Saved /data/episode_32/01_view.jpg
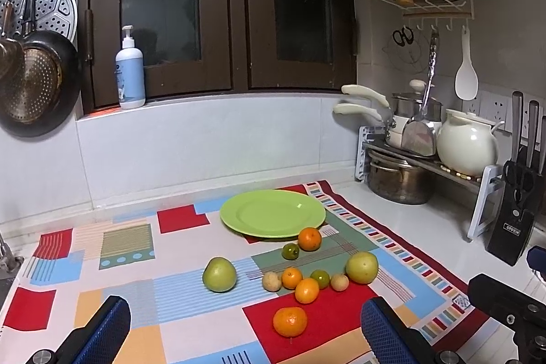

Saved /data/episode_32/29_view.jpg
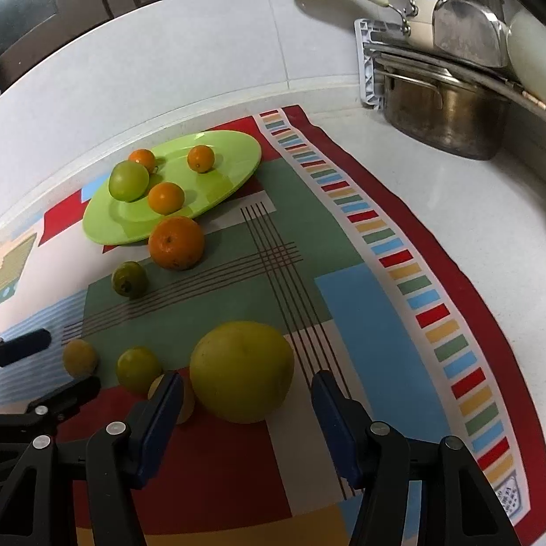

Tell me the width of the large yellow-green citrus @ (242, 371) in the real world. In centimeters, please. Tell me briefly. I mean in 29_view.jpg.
About 5 cm across.

